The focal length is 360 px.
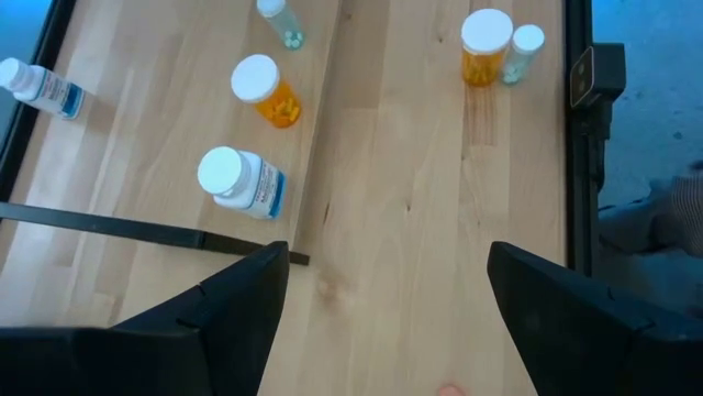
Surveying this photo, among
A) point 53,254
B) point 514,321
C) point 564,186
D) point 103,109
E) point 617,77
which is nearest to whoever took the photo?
point 514,321

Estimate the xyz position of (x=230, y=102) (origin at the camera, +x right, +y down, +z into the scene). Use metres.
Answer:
(-0.140, -0.111, 0.397)

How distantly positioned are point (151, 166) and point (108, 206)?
0.117 m

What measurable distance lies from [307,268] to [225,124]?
7.15 inches

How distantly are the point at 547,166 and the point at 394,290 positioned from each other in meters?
0.194

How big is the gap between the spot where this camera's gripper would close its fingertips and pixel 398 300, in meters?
0.255

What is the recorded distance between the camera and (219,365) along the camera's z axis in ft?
0.221

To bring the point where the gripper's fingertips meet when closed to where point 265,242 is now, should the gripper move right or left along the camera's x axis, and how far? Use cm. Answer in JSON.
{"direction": "left", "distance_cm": 9.7}

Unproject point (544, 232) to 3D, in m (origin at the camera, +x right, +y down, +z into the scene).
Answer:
(0.180, 0.029, 0.335)

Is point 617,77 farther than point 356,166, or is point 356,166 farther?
point 356,166

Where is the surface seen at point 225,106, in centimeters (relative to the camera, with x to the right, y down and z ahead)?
(-14.5, -10.7, 39.8)

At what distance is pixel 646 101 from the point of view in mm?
1100

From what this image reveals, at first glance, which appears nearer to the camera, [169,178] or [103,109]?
[169,178]

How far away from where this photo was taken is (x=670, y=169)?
3.400 ft

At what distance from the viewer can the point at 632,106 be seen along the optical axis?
1.107m

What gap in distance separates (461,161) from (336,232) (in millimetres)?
151

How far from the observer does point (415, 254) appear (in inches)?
14.03

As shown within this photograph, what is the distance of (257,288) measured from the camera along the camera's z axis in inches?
3.27

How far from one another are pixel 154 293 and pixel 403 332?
0.293 m

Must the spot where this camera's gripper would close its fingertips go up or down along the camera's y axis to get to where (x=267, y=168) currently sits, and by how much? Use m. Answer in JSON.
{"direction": "up", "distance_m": 0.048}

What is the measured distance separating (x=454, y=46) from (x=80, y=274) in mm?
534

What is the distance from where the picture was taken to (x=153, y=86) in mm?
491

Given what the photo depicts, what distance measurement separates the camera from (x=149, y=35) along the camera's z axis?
1.698 ft

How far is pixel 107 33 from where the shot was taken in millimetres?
541

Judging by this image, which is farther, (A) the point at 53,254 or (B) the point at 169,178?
(A) the point at 53,254

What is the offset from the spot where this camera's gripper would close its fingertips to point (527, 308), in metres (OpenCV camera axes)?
(0.032, 0.007, -0.024)

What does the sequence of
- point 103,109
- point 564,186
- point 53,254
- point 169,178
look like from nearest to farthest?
point 564,186, point 169,178, point 53,254, point 103,109
